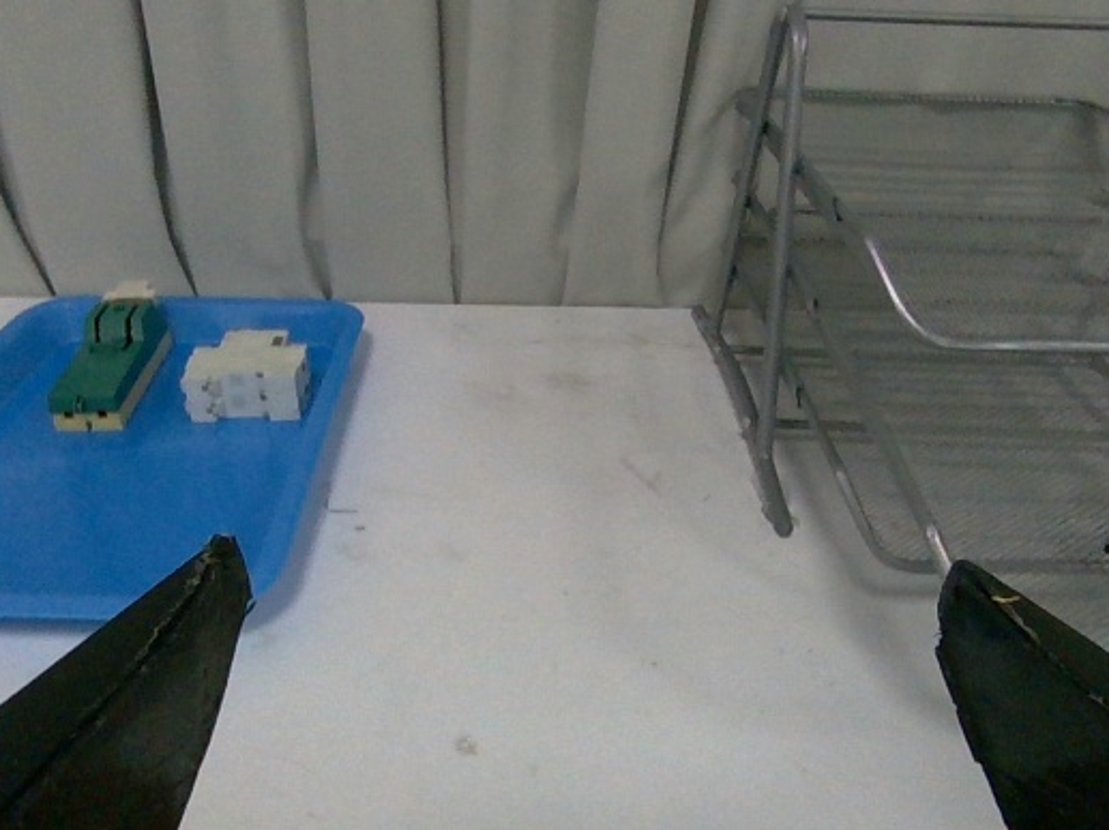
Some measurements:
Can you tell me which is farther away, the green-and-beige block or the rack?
The green-and-beige block is further.

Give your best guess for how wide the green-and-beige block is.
Just about 0.054 m.

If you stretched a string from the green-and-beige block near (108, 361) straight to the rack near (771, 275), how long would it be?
Best guess: 0.442 m.

